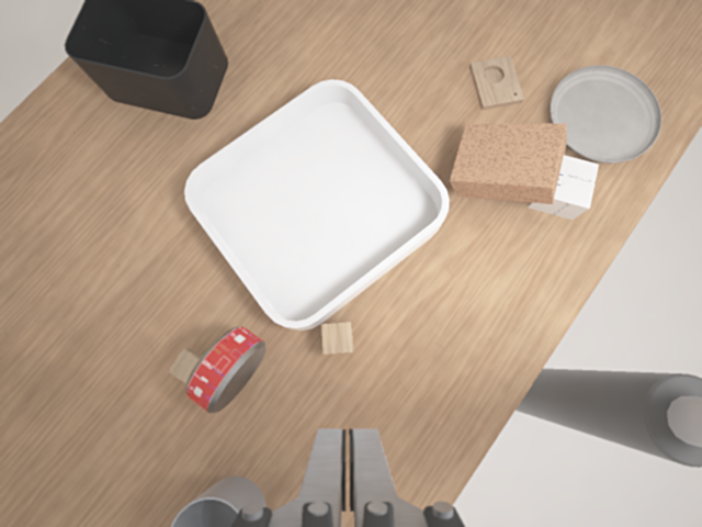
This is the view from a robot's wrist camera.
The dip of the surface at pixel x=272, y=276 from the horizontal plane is 0°.
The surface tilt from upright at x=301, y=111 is 1°.
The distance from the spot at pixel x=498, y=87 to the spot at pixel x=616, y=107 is 14.8 centimeters.
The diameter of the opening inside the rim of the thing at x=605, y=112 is 12.9 centimeters.
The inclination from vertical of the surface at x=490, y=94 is 90°.
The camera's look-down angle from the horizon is 77°.
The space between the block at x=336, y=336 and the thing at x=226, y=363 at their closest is 5.9 centimeters.
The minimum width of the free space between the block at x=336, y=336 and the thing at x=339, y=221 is 0.5 centimeters.
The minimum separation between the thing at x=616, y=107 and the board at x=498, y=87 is 3.1 centimeters.
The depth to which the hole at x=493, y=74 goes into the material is 0.6 centimeters.
